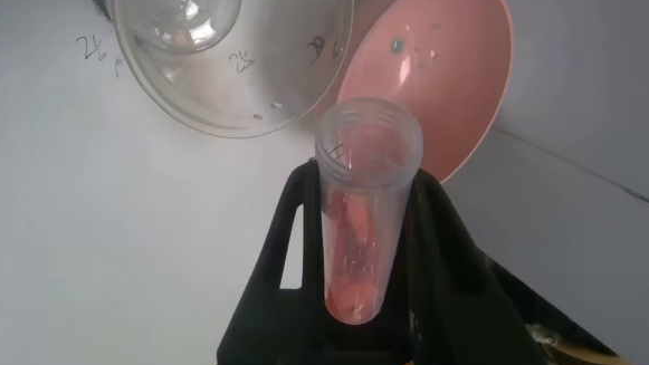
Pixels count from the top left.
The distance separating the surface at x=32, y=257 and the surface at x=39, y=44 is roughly 0.13 m.
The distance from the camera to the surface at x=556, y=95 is 0.32 m.
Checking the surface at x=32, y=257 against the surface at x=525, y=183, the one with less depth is the surface at x=32, y=257.
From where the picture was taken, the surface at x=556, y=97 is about 0.32 m away.
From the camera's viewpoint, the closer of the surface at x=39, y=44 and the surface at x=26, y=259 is the surface at x=39, y=44.
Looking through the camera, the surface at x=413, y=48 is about 0.28 m away.
